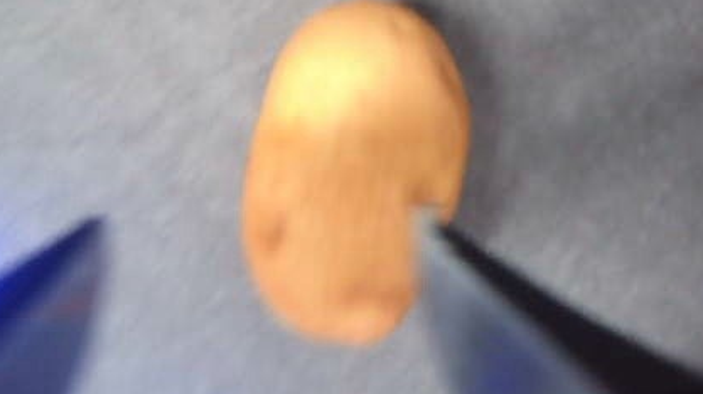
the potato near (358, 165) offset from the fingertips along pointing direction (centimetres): 5.6
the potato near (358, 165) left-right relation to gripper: right
